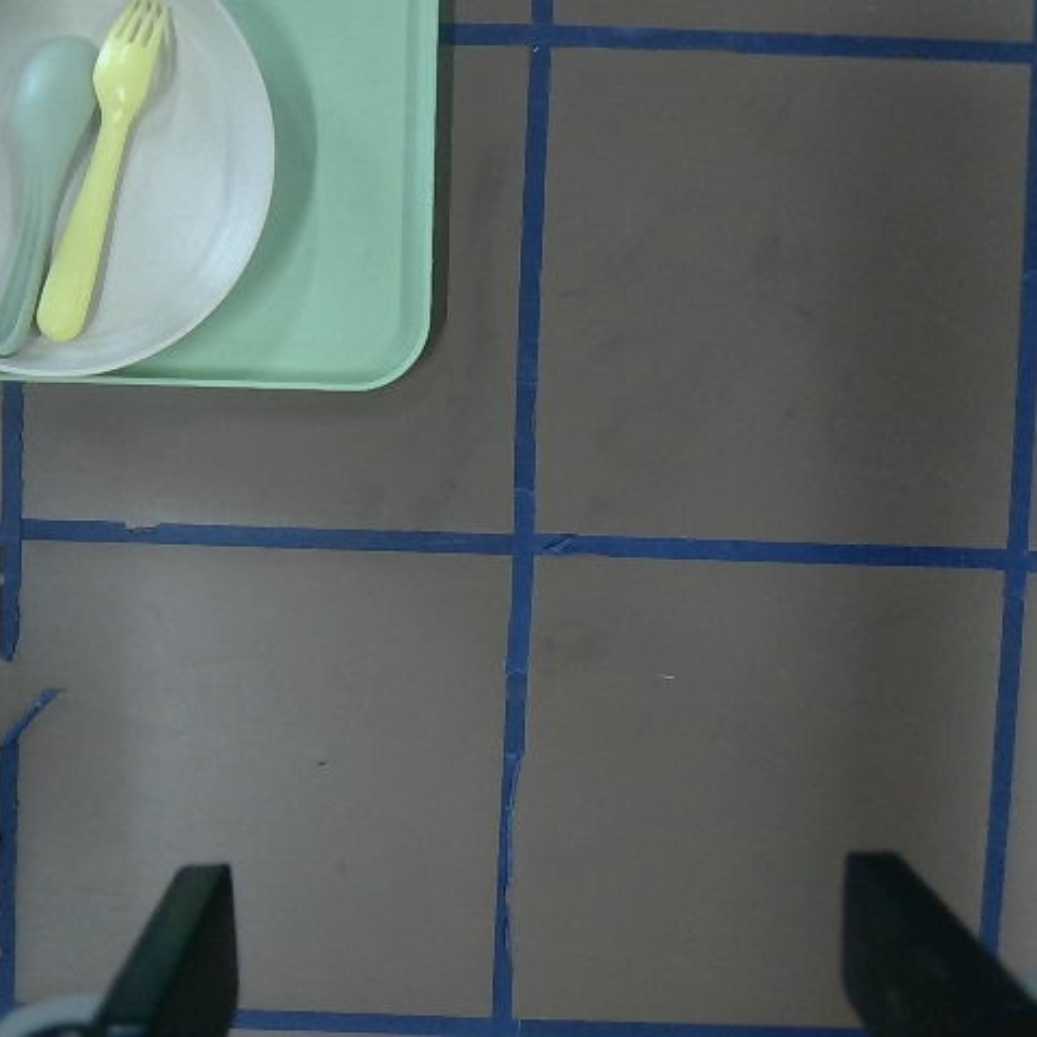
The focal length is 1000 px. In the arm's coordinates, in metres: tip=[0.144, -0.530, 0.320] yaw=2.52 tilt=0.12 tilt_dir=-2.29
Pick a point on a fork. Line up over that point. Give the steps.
Fork: pixel (124, 70)
Going straight down, the gripper lands at: (483, 649)
Offset right in the picture ~ -0.157 m
Offset up in the picture ~ 0.269 m
Picture right, in the arm's axes = (cos(yaw), sin(yaw)) = (cos(2.52), sin(2.52)) = (-0.813, 0.582)
Picture up, in the arm's axes = (-sin(yaw), cos(yaw)) = (-0.582, -0.813)
Move = offset right * picture right + offset up * picture up = -0.157 * (-0.813, 0.582) + 0.269 * (-0.582, -0.813) = (-0.029, -0.310) m
Goal = tip + move = (0.144, -0.530) + (-0.029, -0.310) = (0.115, -0.840) m
Distance to move = sqrt((-0.029)**2 + (-0.310)**2) = 0.311 m
Lined up already (within 0.02 m)? 0.311 >= 0.02, so no
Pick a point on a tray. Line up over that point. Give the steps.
Tray: pixel (327, 312)
Going straight down, the gripper lands at: (483, 649)
Offset right in the picture ~ -0.071 m
Offset up in the picture ~ 0.162 m
Picture right, in the arm's axes = (cos(yaw), sin(yaw)) = (cos(2.52), sin(2.52)) = (-0.813, 0.582)
Picture up, in the arm's axes = (-sin(yaw), cos(yaw)) = (-0.582, -0.813)
Move = offset right * picture right + offset up * picture up = -0.071 * (-0.813, 0.582) + 0.162 * (-0.582, -0.813) = (-0.037, -0.173) m
Goal = tip + move = (0.144, -0.530) + (-0.037, -0.173) = (0.107, -0.703) m
Distance to move = sqrt((-0.037)**2 + (-0.173)**2) = 0.177 m
Lined up already (within 0.02 m)? 0.177 >= 0.02, so no
